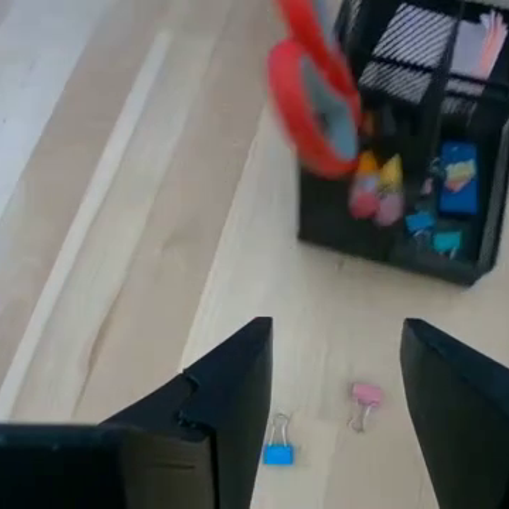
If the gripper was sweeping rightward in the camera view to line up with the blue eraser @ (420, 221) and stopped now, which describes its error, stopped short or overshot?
stopped short
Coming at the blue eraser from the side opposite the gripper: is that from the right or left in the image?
right
